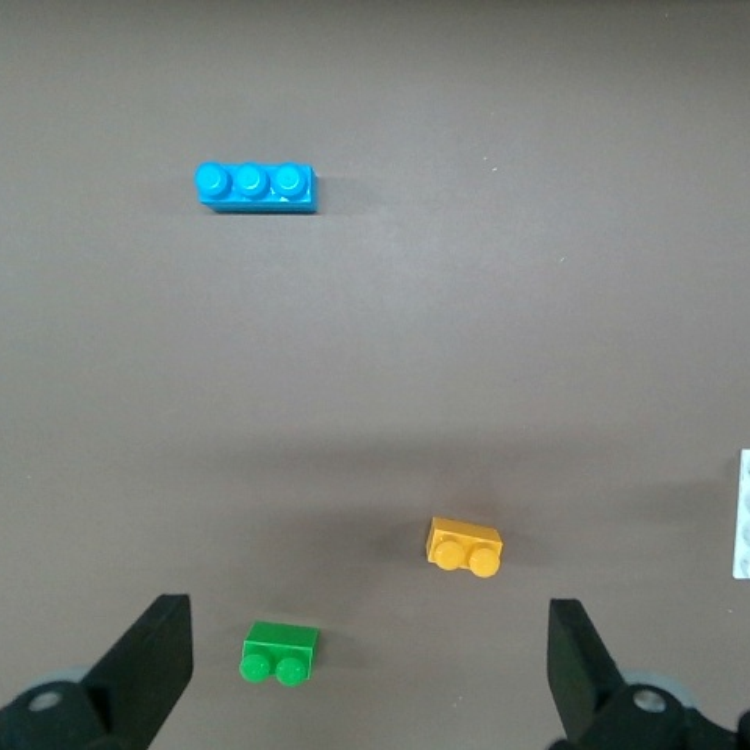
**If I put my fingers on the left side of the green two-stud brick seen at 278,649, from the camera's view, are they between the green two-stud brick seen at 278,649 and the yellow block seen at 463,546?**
no

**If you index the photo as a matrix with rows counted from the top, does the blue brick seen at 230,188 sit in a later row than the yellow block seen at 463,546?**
no

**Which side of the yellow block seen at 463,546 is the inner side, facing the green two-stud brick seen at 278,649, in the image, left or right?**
left

